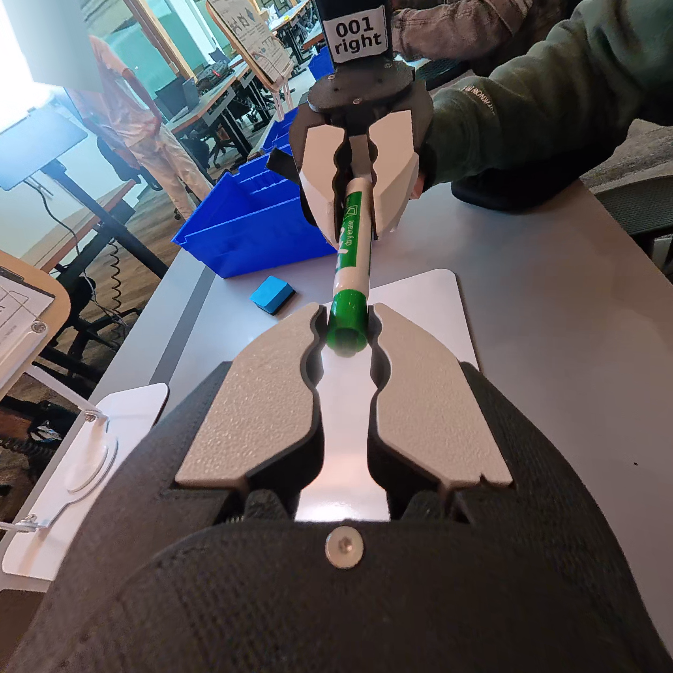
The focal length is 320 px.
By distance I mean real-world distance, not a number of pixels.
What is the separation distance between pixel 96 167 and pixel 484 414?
21.091 ft

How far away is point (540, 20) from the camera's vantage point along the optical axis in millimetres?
705

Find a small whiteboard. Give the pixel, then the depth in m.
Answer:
(418, 291), 0.350 m

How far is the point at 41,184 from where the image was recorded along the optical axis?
4236 millimetres

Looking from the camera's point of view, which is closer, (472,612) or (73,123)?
(472,612)

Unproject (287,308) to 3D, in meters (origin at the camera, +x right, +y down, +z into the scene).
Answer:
(-0.067, -0.041, 0.447)

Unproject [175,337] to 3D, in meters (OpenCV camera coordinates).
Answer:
(-0.267, 0.000, 0.543)

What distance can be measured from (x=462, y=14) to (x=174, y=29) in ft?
20.13

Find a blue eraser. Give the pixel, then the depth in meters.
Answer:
(272, 295), 0.443 meters

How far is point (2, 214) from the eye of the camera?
12.705 feet

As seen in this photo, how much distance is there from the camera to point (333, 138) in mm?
198

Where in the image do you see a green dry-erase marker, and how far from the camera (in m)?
(351, 246), 0.155 m

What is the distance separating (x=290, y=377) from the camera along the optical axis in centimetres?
9.0

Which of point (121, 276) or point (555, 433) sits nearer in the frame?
point (555, 433)

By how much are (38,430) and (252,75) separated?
14.277 ft

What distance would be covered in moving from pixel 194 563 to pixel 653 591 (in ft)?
0.76

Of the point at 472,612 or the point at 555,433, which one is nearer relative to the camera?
the point at 472,612

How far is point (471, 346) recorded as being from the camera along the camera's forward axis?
0.921 feet

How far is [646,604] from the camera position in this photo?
0.16 meters

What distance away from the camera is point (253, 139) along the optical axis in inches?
172.53
